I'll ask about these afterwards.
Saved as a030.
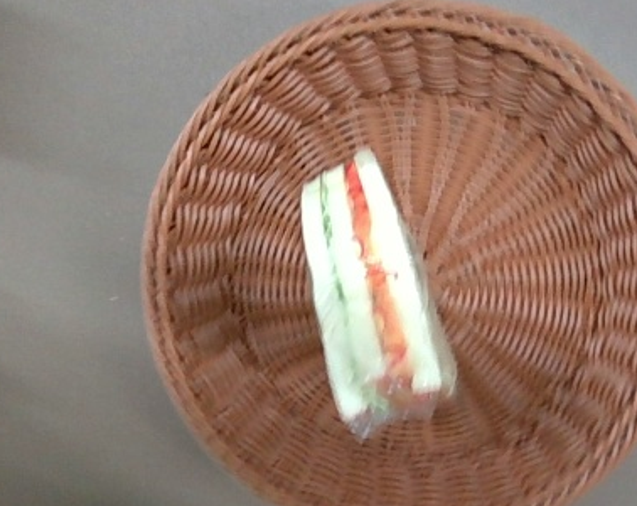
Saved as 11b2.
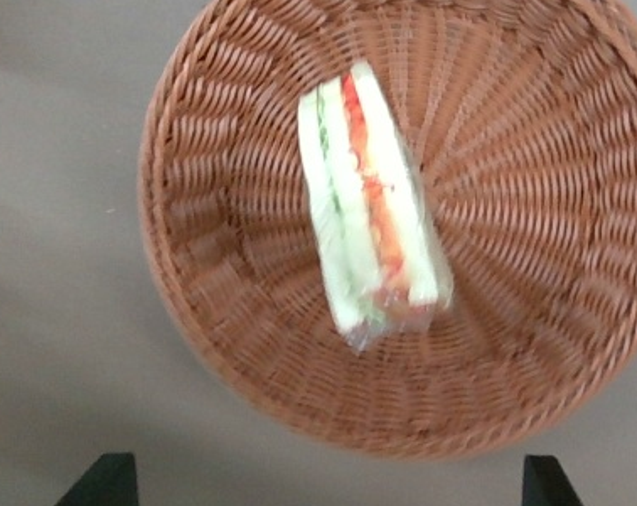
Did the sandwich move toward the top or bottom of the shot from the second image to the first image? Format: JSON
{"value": "bottom"}
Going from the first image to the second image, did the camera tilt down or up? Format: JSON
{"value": "down"}
